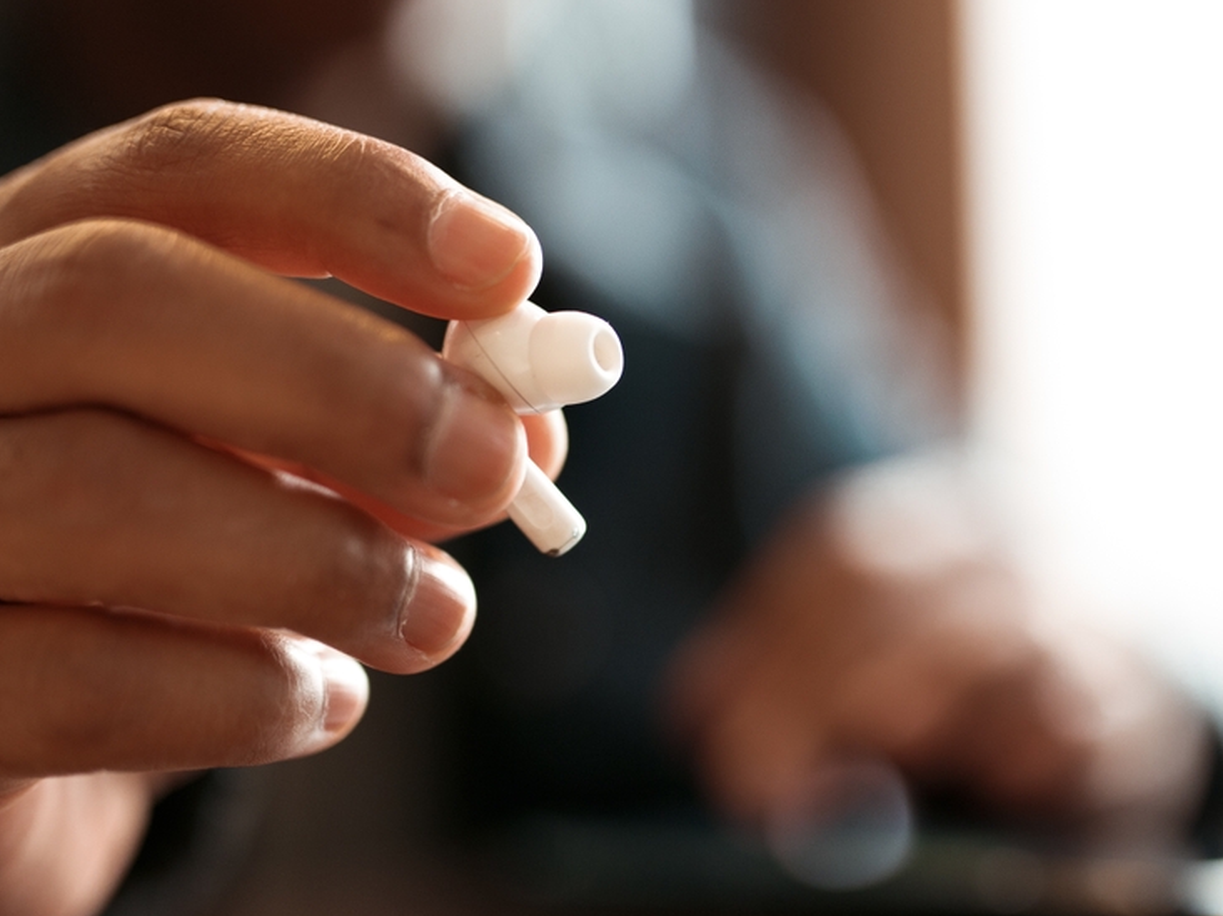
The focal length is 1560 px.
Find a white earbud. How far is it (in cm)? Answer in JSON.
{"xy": [536, 387], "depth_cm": 17.9}
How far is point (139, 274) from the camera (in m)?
0.168
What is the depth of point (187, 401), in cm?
16.8
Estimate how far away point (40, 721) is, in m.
0.174
